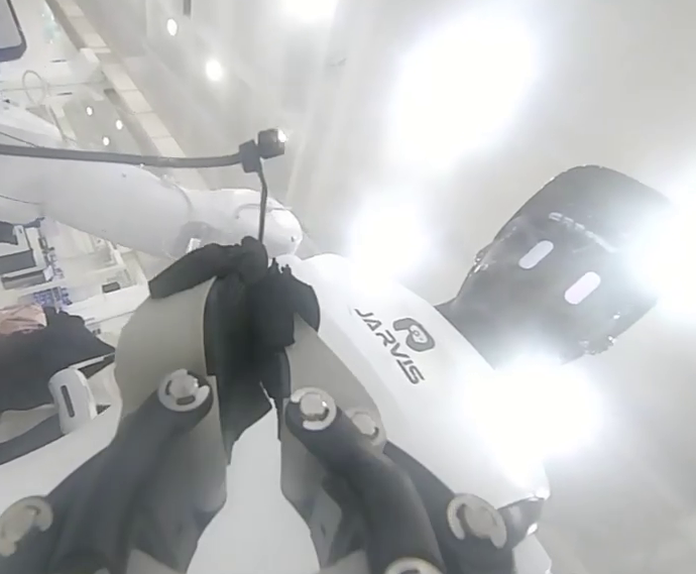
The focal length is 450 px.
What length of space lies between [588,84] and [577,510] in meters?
3.534

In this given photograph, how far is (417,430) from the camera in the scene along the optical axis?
31.6cm

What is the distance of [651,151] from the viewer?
3510mm

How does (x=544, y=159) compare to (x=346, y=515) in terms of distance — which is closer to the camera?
(x=346, y=515)

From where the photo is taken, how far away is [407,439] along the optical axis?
31.2 centimetres

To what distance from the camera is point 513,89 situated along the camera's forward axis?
150.57 inches

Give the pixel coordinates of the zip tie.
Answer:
[263, 207]

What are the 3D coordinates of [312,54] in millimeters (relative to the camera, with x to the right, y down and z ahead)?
(-426, -2365, 4629)

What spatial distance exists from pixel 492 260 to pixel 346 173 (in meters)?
4.484

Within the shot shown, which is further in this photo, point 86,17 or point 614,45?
point 86,17

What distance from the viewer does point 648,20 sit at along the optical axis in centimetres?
332.9

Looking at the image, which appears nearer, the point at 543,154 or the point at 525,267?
the point at 525,267

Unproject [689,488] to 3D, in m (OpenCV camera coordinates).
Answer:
(2.446, 1.512, 3.923)

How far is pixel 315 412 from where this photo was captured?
0.288 ft

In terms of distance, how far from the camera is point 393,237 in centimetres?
476.8

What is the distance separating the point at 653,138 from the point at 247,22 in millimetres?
3985

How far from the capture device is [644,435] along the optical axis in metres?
3.990

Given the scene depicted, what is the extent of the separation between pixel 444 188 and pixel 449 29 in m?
1.269
